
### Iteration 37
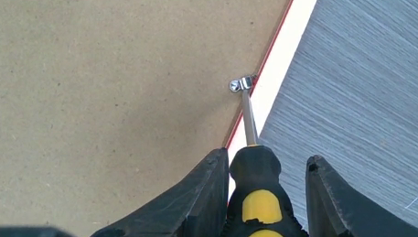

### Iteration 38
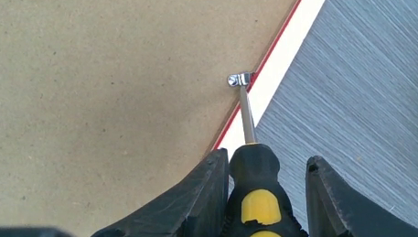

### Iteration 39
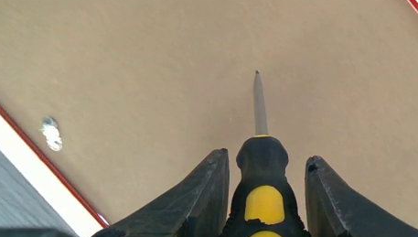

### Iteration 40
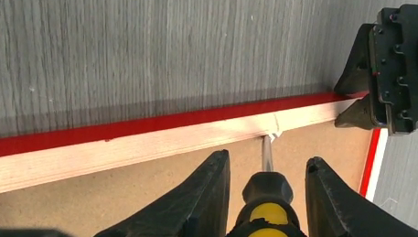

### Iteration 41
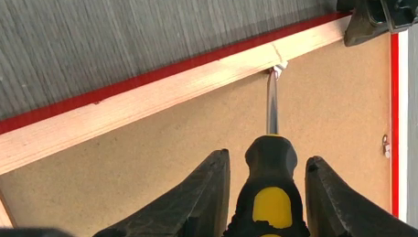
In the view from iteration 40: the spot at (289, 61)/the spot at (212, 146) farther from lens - The spot at (289, 61)
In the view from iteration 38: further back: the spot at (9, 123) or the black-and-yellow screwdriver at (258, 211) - The spot at (9, 123)
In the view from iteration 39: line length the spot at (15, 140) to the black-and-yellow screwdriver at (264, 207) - 25.4 centimetres
